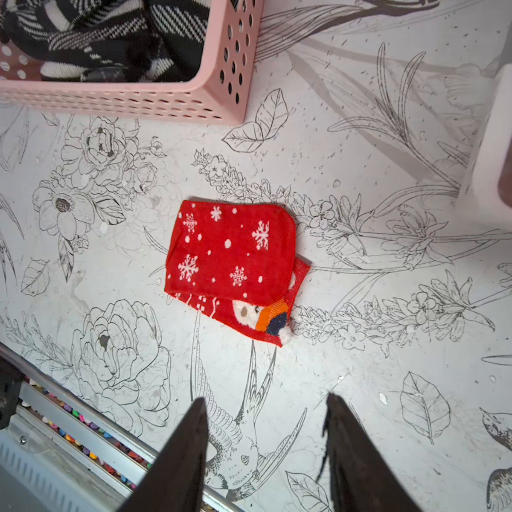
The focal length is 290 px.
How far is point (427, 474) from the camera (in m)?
0.217
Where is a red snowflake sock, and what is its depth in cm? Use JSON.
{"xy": [235, 269], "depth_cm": 25.1}
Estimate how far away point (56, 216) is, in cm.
33.4
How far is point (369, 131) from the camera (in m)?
0.228
